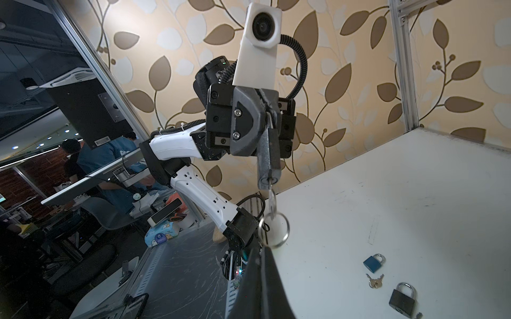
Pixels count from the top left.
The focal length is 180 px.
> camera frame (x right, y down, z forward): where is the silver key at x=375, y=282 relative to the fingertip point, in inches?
(9.1, 7.6, 10.6)
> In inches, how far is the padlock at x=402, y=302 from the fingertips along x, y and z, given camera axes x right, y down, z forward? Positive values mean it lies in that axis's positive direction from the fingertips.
(9.7, 7.7, 8.7)
